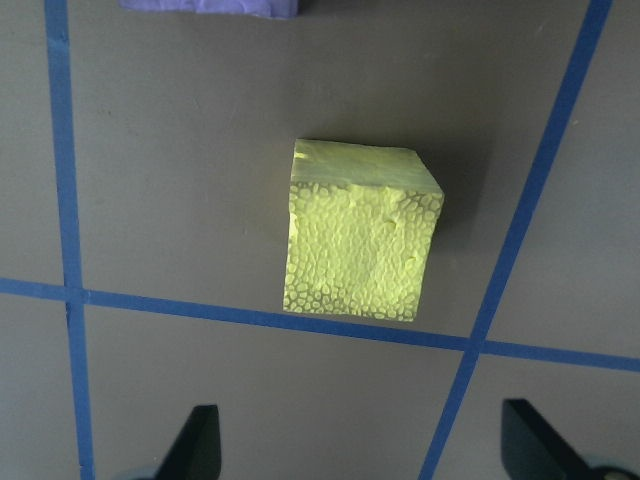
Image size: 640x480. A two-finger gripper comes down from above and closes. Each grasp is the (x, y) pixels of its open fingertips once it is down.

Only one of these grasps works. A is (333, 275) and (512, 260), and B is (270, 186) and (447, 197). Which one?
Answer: B

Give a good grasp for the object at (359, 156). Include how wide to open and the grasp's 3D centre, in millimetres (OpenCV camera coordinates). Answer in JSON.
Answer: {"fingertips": [[266, 217], [437, 232]], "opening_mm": 78, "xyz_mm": [13, -6, 211]}

